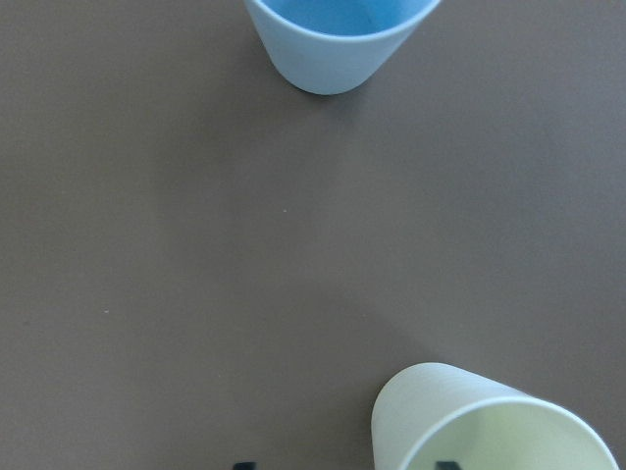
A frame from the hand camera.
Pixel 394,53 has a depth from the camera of 22 cm.
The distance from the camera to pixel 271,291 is 22 cm.
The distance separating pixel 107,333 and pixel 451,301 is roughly 16 cm.
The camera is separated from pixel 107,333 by 21 cm.
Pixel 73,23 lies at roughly 22 cm from the camera.
